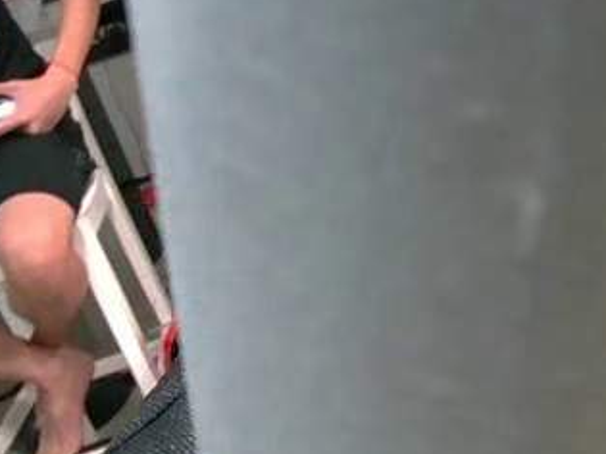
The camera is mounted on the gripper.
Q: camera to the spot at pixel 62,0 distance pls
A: 128.1 cm or so.
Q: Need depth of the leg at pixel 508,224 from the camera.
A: Close to 4.7 cm.
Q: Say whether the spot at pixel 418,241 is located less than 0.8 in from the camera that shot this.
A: no
